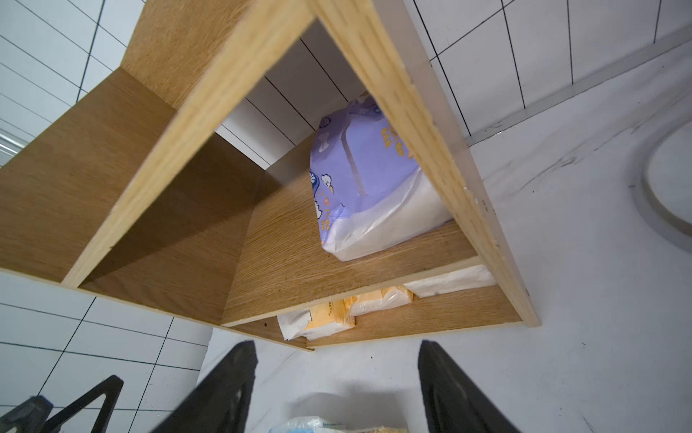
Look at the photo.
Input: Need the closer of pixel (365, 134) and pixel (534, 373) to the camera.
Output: pixel (365, 134)
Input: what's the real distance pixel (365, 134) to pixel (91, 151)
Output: 0.303m
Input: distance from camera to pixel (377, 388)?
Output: 0.316m
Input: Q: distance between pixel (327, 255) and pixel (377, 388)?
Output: 0.201m
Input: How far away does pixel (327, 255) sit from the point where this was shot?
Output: 0.237m
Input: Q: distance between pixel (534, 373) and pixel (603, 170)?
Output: 0.218m
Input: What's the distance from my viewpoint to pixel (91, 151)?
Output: 0.264m
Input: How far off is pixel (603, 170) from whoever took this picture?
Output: 0.266m
